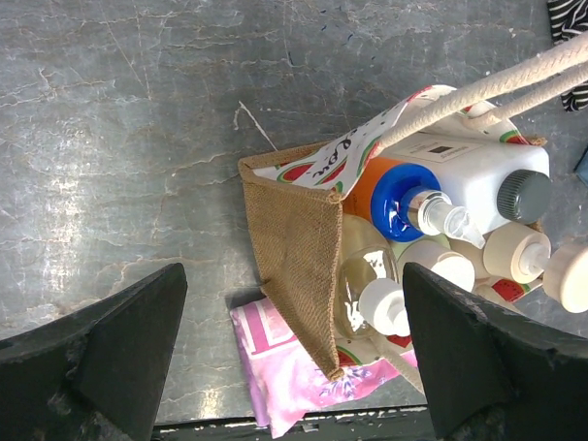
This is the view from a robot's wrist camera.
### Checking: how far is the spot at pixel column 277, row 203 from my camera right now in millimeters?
294

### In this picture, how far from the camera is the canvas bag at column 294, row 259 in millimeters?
285

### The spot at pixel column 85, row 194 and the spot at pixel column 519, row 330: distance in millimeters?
321

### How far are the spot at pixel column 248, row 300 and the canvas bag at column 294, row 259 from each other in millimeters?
126

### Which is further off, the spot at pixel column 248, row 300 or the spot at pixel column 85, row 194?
spot at pixel column 248, row 300

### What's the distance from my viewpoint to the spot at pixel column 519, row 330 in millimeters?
80

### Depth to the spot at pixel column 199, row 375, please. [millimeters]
393

